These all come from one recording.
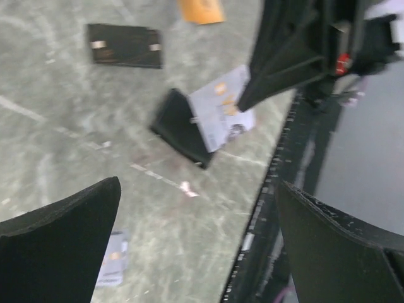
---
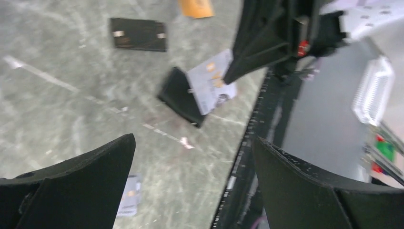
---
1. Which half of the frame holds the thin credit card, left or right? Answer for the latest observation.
Left.
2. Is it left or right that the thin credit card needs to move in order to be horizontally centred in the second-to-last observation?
Right.
